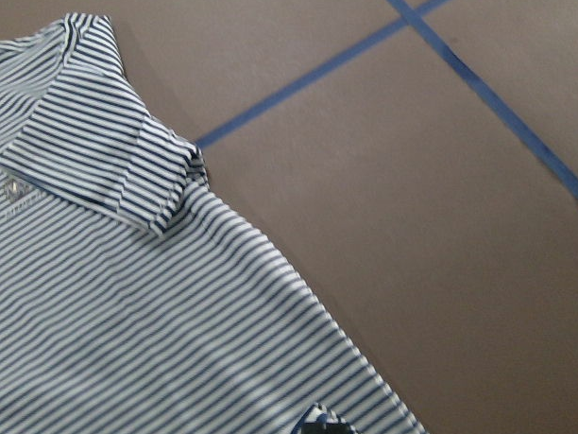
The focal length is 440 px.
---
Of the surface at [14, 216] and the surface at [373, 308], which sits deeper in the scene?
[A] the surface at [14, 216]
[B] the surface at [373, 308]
[A]
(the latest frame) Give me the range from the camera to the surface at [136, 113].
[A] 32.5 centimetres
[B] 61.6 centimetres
[A]
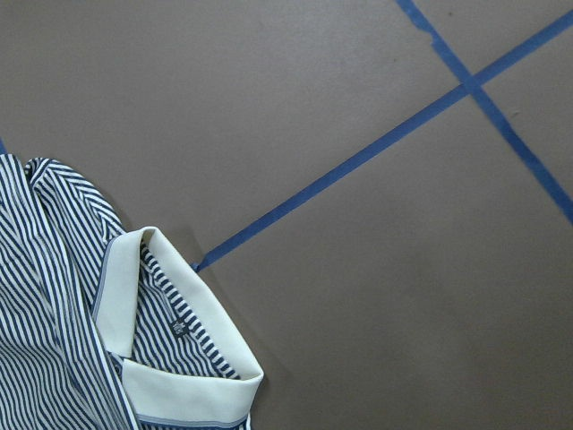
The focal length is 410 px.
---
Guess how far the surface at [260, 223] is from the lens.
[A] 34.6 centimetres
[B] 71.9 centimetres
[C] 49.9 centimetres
[A]
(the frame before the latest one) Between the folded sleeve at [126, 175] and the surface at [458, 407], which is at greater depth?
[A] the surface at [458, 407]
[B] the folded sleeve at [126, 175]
[B]
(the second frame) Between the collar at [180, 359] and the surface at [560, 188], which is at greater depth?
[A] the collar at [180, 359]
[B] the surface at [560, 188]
[A]
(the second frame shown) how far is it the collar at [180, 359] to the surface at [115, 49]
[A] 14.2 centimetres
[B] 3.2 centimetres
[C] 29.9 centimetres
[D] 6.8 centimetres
[C]
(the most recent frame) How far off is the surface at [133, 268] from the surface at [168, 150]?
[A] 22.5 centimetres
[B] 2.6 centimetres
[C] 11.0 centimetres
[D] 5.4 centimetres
[C]
